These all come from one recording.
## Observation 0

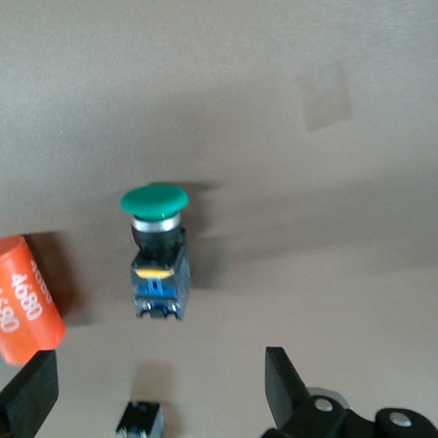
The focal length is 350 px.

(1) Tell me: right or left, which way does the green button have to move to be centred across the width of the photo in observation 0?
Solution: right
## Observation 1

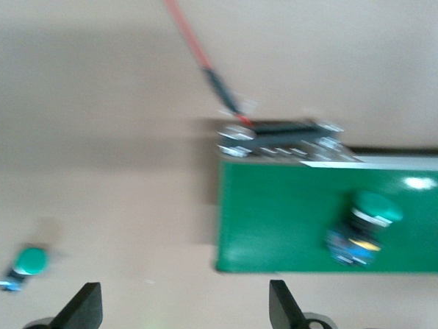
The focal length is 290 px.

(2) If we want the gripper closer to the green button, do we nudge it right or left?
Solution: right
